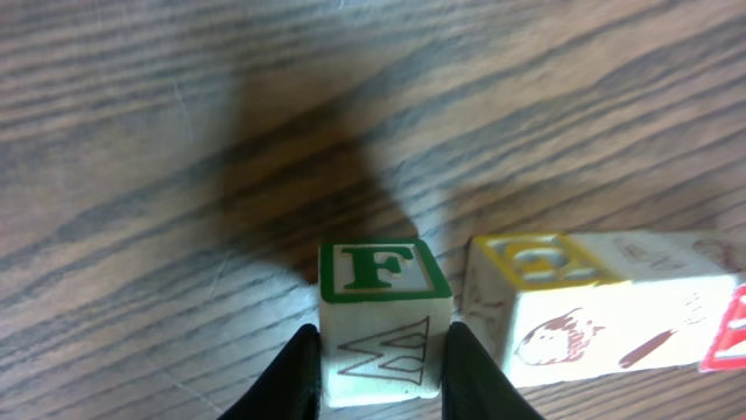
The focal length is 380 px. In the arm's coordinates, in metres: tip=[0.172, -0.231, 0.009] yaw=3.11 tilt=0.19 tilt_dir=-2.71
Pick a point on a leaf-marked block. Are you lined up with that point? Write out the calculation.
Leaf-marked block: at (387, 307)
Spot straight below the gripper: (370, 345)
Error right in the picture ≈ 0.002 m
Error up in the picture ≈ 0.017 m
Picture right, in the arm's axes = (cos(yaw), sin(yaw)) = (cos(3.11), sin(3.11)) = (-1.000, 0.032)
Picture up, in the arm's axes = (-sin(yaw), cos(yaw)) = (-0.032, -1.000)
Move = error right × picture right + error up × picture up = 0.002 × (-1.000, 0.032) + 0.017 × (-0.032, -1.000) = (-0.003, -0.017) m
New position = tip + move = (0.172, -0.231) + (-0.003, -0.017) = (0.169, -0.248) m
Distance to move = √((-0.003)² + (-0.017)²) = 0.017 m
Lined up (within 0.02 m)? 0.017 < 0.02, so yes
